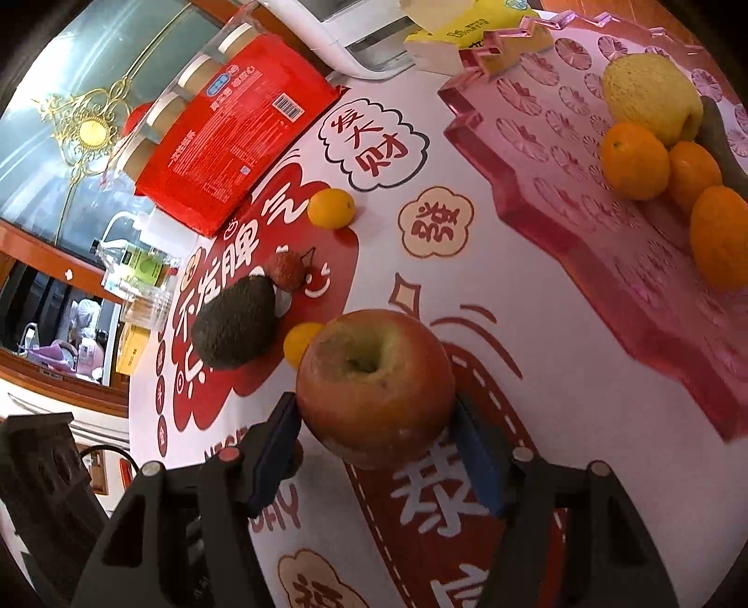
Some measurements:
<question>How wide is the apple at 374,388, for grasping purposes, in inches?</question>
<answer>About 2.4 in.</answer>
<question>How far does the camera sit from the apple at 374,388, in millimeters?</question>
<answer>Around 93 mm.</answer>
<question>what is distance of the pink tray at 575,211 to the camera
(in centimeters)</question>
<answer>The pink tray at 575,211 sits about 8.0 cm away.</answer>
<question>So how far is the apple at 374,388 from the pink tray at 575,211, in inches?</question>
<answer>Close to 3.8 in.</answer>
